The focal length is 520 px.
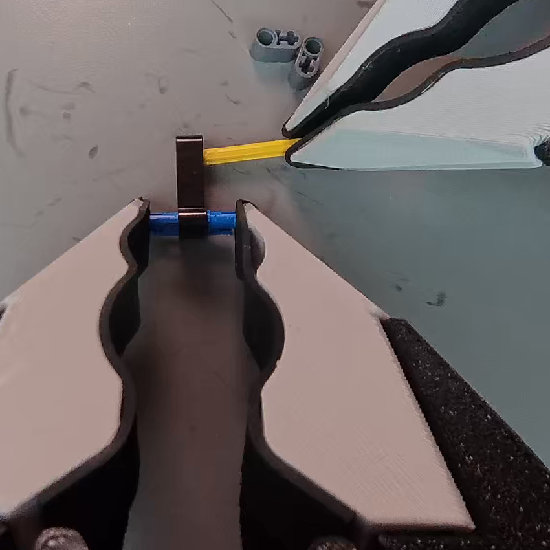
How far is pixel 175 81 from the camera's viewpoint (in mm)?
161

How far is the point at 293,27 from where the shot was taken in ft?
0.58

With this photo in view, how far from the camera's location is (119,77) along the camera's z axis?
156 millimetres

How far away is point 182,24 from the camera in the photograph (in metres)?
0.17

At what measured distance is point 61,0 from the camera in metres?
0.15

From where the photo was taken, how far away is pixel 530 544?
2.63 inches

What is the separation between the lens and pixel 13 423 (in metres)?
0.07

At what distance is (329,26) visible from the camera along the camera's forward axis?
180 millimetres

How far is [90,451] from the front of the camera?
0.221ft
